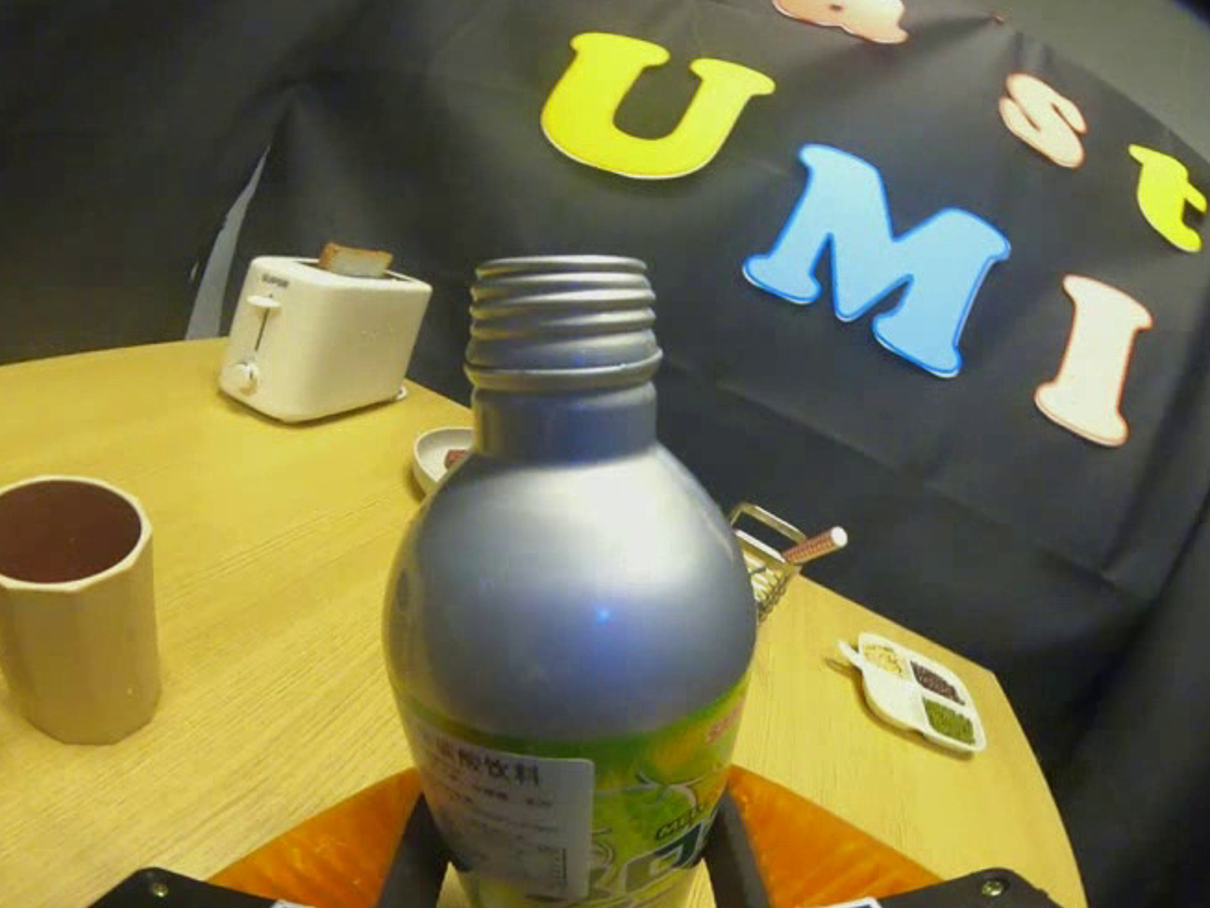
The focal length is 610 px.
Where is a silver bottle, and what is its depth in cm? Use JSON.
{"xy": [568, 585], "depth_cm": 7.8}
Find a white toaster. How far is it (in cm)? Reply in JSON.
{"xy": [317, 333], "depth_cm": 54.4}
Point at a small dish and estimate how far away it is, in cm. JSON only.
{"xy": [435, 450], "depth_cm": 60.3}
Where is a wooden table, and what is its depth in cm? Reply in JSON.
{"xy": [254, 585], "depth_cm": 36.0}
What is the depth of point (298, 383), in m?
0.564
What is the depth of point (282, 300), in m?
0.525
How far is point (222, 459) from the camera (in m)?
0.483
